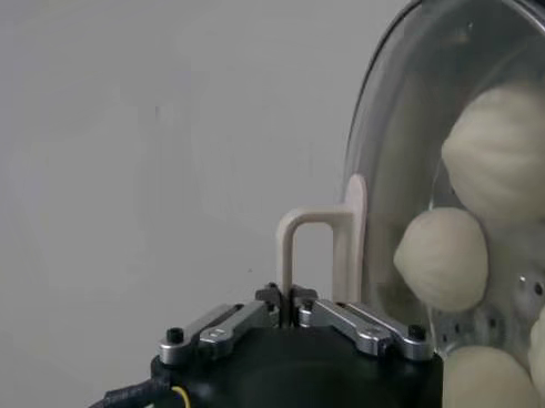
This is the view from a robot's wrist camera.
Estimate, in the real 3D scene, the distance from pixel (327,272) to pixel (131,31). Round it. approx. 17 inches
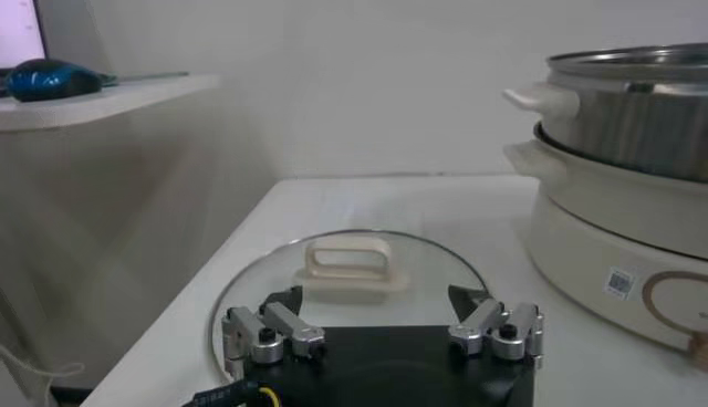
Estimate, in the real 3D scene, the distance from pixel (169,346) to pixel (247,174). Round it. approx. 18 inches
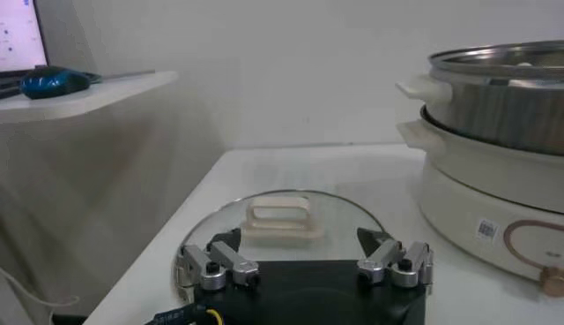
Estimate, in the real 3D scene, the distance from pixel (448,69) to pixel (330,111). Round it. approx. 15 inches
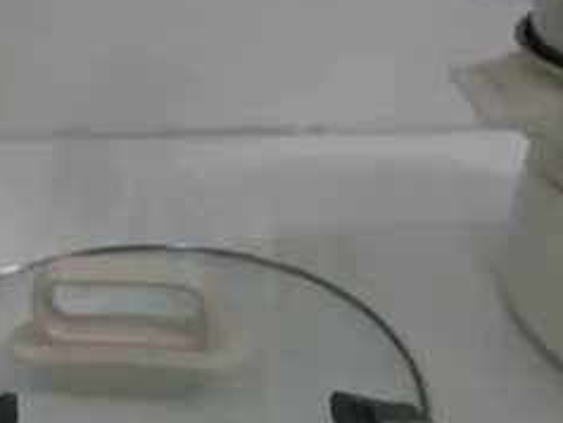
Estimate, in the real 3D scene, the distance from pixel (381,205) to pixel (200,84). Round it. approx. 8 inches
